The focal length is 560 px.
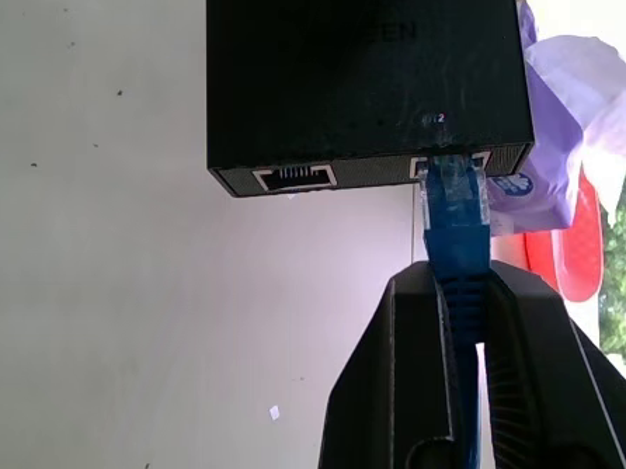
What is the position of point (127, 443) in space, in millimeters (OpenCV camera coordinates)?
(-53, 60, 162)

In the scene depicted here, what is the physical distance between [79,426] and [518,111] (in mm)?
136

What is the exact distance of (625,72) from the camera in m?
0.283

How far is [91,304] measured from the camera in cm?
16.0

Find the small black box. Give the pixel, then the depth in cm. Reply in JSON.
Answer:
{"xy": [365, 55], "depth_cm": 9.3}

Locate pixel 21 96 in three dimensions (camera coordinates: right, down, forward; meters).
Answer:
(-0.076, -0.036, 0.153)

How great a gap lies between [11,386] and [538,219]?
0.900ft

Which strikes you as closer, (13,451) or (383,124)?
(383,124)

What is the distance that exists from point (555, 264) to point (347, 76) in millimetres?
344

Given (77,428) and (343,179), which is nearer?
(343,179)

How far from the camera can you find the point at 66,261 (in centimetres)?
15.6

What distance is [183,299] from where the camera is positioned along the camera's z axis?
0.183 metres

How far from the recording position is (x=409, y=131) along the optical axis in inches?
3.53

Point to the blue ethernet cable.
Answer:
(452, 223)

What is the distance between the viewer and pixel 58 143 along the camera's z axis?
158 mm

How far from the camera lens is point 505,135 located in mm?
87

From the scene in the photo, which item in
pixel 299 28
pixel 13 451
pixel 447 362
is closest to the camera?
pixel 447 362

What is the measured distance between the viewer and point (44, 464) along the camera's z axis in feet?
0.473

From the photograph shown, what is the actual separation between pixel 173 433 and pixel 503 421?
13.0cm
